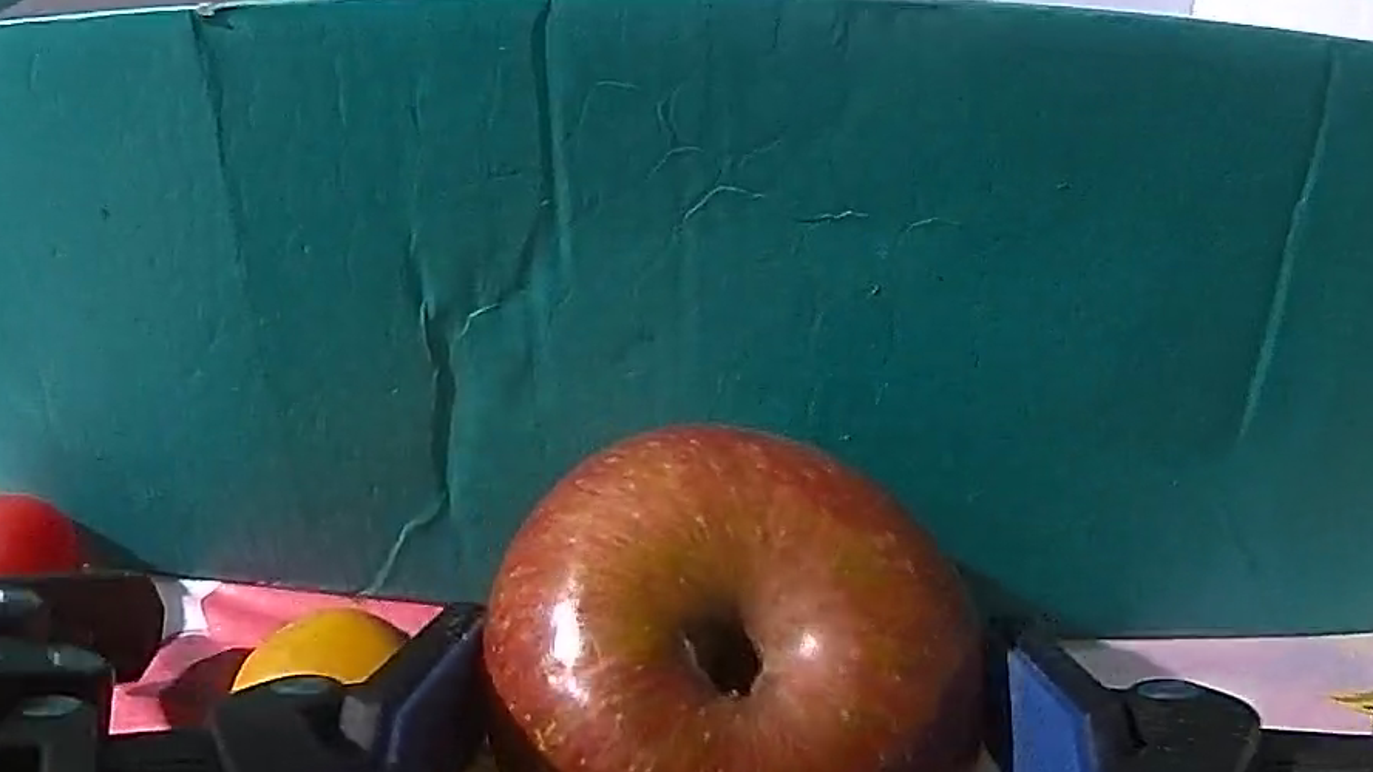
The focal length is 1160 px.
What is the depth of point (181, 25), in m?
0.140
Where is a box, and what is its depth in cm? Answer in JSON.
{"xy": [325, 192], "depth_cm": 15.2}
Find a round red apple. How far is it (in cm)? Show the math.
Location: (728, 652)
Edge pixels: (491, 694), (981, 658)
Apparent span = √((981 − 491)² + (694 − 658)²) = 491 px
True span ≈ 5.0 cm
Depth = focal length × true span / apparent span = 1160 × 5.0 / 491 = 11.8 cm
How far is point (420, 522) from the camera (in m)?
0.185
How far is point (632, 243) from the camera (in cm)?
15.4
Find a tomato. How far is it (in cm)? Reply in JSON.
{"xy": [16, 533], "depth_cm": 17.8}
